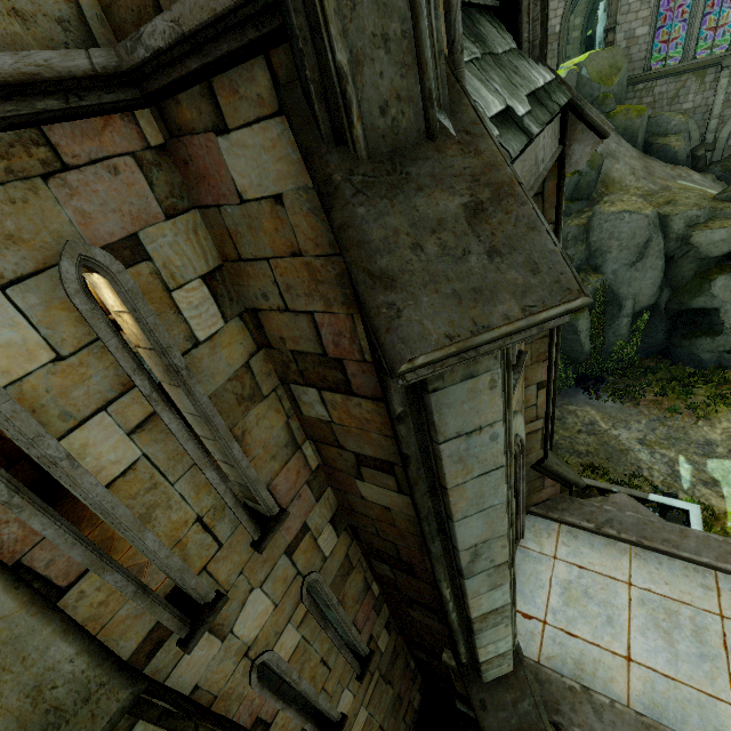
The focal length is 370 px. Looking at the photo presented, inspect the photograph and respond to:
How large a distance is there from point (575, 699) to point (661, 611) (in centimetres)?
233

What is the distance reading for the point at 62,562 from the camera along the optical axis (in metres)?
2.39

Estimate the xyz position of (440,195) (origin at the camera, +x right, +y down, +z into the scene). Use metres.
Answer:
(0.35, -0.79, 1.70)

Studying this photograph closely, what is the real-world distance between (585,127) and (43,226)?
538 centimetres

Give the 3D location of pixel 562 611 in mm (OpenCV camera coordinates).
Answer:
(3742, 4675, 6941)

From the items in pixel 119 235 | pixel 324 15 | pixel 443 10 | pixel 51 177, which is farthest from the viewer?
pixel 119 235

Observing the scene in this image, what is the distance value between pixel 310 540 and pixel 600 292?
18.7 m

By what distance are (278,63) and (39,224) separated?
1.63m

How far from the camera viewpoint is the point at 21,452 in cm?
635

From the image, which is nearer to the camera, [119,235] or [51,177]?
[51,177]

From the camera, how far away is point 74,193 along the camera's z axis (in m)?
2.22

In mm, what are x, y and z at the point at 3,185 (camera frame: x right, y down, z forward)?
(-1942, -967, 1964)

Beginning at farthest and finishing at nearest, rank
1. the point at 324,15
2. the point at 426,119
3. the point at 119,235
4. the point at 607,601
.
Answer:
the point at 607,601 → the point at 119,235 → the point at 426,119 → the point at 324,15

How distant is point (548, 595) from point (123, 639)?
24.4ft

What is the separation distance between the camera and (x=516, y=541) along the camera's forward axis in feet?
26.1

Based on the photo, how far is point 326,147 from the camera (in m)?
1.79

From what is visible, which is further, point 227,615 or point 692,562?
point 692,562

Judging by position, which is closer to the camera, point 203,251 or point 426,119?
point 426,119

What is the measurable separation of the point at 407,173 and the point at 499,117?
110 cm

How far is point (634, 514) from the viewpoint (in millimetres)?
7801

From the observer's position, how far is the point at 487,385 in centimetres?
225

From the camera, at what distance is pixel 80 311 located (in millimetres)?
2289

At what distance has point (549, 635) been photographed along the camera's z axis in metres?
6.70
